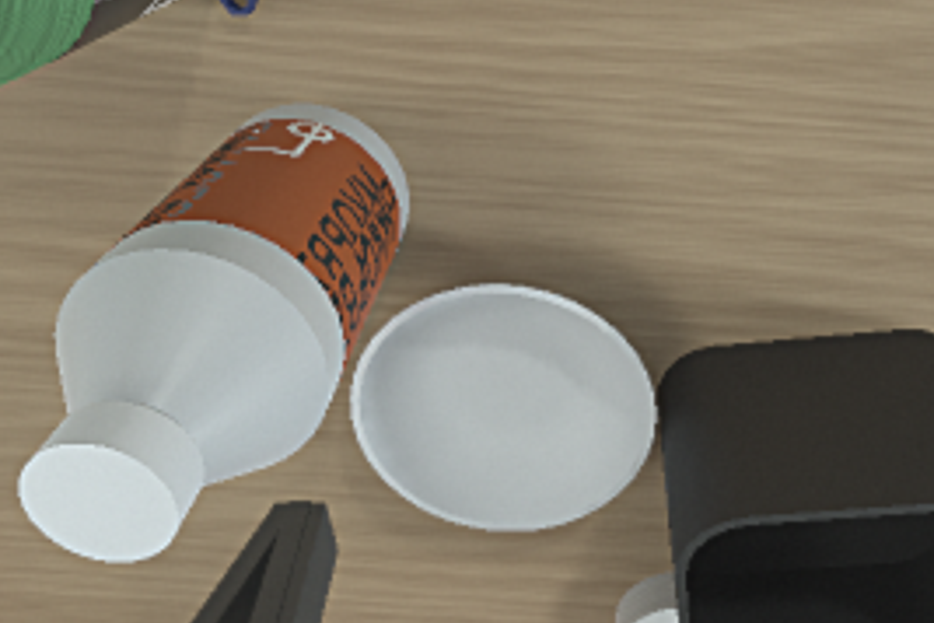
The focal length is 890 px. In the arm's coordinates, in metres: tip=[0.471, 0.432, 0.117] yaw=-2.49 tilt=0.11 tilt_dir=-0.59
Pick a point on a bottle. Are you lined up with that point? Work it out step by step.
Bottle: pixel (215, 327)
Going straight down, the gripper lands at: (619, 92)
Gap right in the picture ~ -0.090 m
Gap up in the picture ~ -0.014 m
Picture right, in the arm's axes = (cos(yaw), sin(yaw)) = (cos(-2.49), sin(-2.49)) = (-0.795, -0.606)
Picture up, in the arm's axes = (-sin(yaw), cos(yaw)) = (0.606, -0.795)
Move = gap right * picture right + gap up * picture up = -0.090 * (-0.795, -0.606) + (-0.014) * (0.606, -0.795) = (0.063, 0.066) m
Target = tip + move = (0.471, 0.432) + (0.063, 0.066) = (0.534, 0.498) m
Distance to move = sqrt(0.063**2 + 0.066**2) = 0.091 m
Lined up (within 0.02 m)? 0.091 >= 0.02, so no
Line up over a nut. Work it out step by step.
Nut: pixel (229, 1)
Going straight down, the gripper lands at: (619, 92)
Gap right in the picture ~ -0.118 m
Gap up in the picture ~ 0.031 m
Picture right, in the arm's axes = (cos(yaw), sin(yaw)) = (cos(-2.49), sin(-2.49)) = (-0.795, -0.606)
Picture up, in the arm's axes = (-sin(yaw), cos(yaw)) = (0.606, -0.795)
Move = gap right * picture right + gap up * picture up = -0.118 * (-0.795, -0.606) + 0.031 * (0.606, -0.795) = (0.113, 0.047) m
Target = tip + move = (0.471, 0.432) + (0.113, 0.047) = (0.584, 0.479) m
Distance to move = sqrt(0.113**2 + 0.047**2) = 0.122 m
Already lined up (within 0.02 m)? 0.122 >= 0.02, so no
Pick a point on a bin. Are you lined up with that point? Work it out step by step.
Bin: pixel (841, 596)
Going straight down, the gripper lands at: (619, 92)
Gap right in the picture ~ 0.088 m
Gap up in the picture ~ -0.206 m
Picture right, in the arm's axes = (cos(yaw), sin(yaw)) = (cos(-2.49), sin(-2.49)) = (-0.795, -0.606)
Picture up, in the arm's axes = (-sin(yaw), cos(yaw)) = (0.606, -0.795)
Move = gap right * picture right + gap up * picture up = 0.088 * (-0.795, -0.606) + (-0.206) * (0.606, -0.795) = (-0.195, 0.110) m
Target = tip + move = (0.471, 0.432) + (-0.195, 0.110) = (0.276, 0.542) m
Distance to move = sqrt((-0.195)**2 + 0.110**2) = 0.224 m
Lined up (within 0.02 m)? 0.224 >= 0.02, so no
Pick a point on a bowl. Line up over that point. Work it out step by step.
Bowl: pixel (501, 407)
Going straight down, the gripper lands at: (619, 92)
Gap right in the picture ~ -0.046 m
Gap up in the picture ~ -0.121 m
Picture right, in the arm's axes = (cos(yaw), sin(yaw)) = (cos(-2.49), sin(-2.49)) = (-0.795, -0.606)
Picture up, in the arm's axes = (-sin(yaw), cos(yaw)) = (0.606, -0.795)
Move = gap right * picture right + gap up * picture up = -0.046 * (-0.795, -0.606) + (-0.121) * (0.606, -0.795) = (-0.037, 0.124) m
Target = tip + move = (0.471, 0.432) + (-0.037, 0.124) = (0.434, 0.556) m
Distance to move = sqrt((-0.037)**2 + 0.124**2) = 0.129 m
Already lined up (within 0.02 m)? 0.129 >= 0.02, so no
